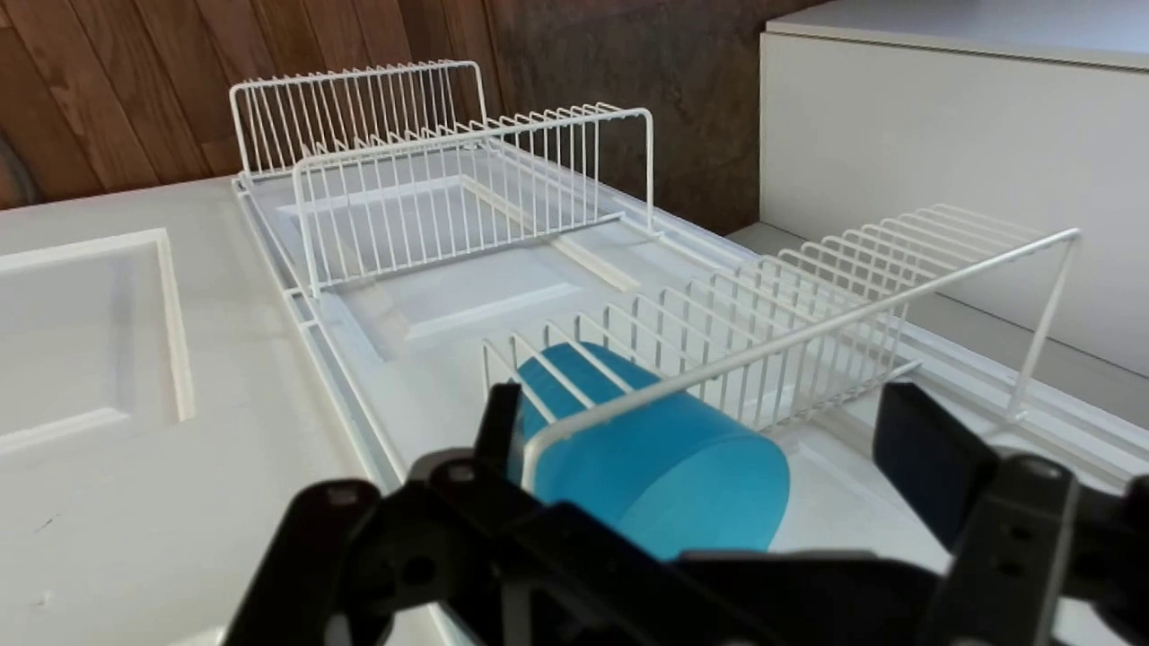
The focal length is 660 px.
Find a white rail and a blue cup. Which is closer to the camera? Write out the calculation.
White rail: pixel (309, 115), depth: about 83.9 cm
Blue cup: pixel (668, 472), depth: about 17.2 cm
Comparison: 17.2 < 83.9
Answer: blue cup
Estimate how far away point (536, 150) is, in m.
0.94
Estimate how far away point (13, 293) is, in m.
0.54
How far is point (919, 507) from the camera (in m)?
0.14
